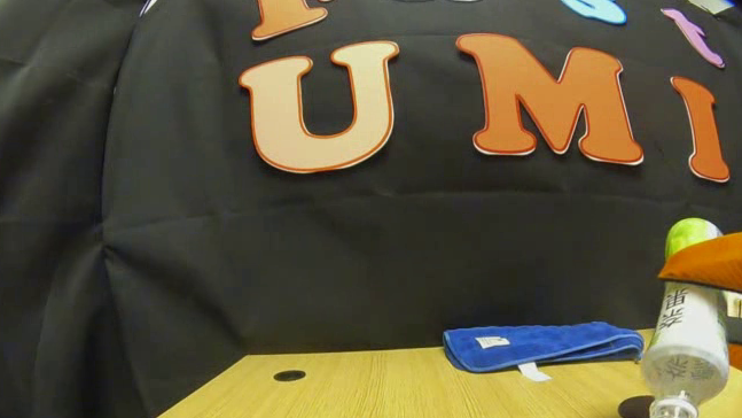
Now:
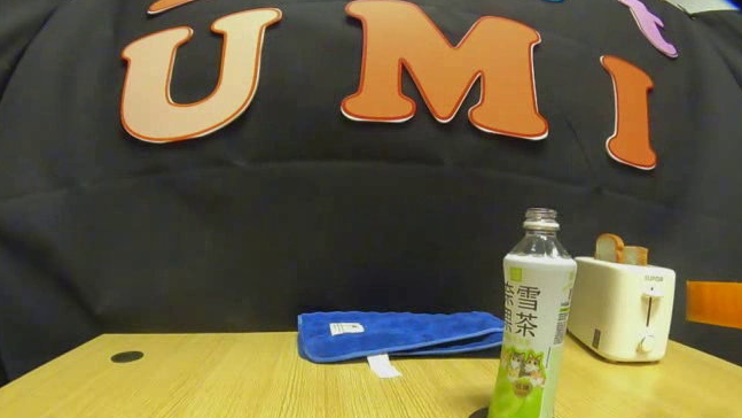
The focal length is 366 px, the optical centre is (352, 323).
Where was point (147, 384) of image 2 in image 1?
[328, 398]
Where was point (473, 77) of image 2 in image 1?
[577, 109]
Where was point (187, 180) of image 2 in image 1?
[335, 209]
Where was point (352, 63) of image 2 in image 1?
[475, 99]
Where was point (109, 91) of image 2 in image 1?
[234, 119]
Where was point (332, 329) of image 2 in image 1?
[480, 342]
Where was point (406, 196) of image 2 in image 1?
[535, 222]
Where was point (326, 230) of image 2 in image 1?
[468, 253]
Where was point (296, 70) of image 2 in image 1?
[421, 103]
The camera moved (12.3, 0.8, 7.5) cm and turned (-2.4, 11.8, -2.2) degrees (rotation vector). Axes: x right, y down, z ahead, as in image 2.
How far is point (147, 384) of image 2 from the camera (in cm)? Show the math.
In image 1: (328, 398)
Lens distortion: too large to triangulate
Depth by eye: about 41.3 cm
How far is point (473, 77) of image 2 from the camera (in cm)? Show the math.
In image 1: (577, 109)
Lens distortion: too large to triangulate
Depth by eye: about 44.9 cm
